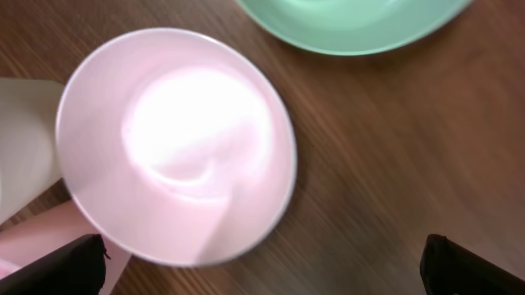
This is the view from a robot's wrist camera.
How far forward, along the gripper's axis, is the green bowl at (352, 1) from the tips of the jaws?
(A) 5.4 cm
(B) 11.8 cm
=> B
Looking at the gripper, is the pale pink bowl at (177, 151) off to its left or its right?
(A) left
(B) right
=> A
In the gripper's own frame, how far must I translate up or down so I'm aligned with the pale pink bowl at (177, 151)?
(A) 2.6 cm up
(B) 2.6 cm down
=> B
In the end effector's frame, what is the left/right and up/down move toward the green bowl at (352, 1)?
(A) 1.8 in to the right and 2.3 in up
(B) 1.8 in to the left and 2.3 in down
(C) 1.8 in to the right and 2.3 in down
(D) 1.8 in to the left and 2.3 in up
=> A
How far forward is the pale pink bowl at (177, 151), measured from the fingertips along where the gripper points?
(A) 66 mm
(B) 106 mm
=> B
